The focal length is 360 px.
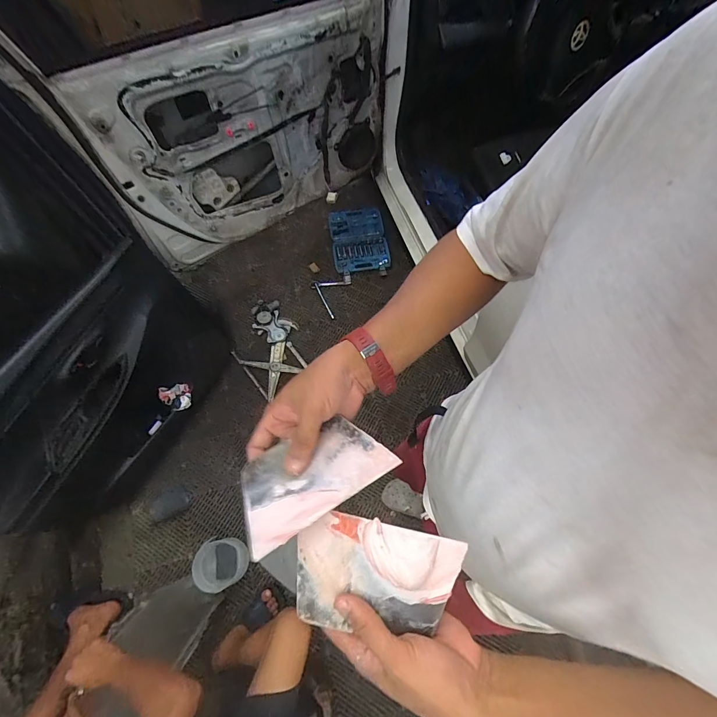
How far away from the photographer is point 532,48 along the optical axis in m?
1.022

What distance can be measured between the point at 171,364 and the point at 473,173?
1.421 metres

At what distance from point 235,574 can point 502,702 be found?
1.156 meters

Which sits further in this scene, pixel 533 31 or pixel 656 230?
pixel 533 31

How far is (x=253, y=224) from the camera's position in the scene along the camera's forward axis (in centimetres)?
142.1

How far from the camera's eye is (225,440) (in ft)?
4.764

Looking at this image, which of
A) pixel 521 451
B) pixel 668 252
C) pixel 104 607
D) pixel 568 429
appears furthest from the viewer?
pixel 104 607

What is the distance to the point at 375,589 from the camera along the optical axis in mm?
308

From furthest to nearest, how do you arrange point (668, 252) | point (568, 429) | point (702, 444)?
1. point (568, 429)
2. point (668, 252)
3. point (702, 444)

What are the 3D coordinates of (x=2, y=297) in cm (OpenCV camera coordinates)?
(-95.1, -16.2, 94.7)

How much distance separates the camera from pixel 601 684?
27.2 cm

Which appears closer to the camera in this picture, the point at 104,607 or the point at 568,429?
the point at 568,429

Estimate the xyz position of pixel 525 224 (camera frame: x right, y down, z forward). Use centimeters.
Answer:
(15.6, -12.5, 33.1)

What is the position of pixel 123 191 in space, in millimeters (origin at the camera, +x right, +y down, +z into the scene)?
(-713, -506, 1078)

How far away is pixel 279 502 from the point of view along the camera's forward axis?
0.320m

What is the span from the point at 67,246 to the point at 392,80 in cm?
125.9

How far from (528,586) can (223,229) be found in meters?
1.395

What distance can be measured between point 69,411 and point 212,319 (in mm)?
589

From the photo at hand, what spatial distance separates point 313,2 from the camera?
3.585 feet

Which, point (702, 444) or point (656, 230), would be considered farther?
point (656, 230)

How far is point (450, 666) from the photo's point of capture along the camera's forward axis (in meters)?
0.278

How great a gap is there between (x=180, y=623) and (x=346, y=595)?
3.526 ft

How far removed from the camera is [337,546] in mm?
311
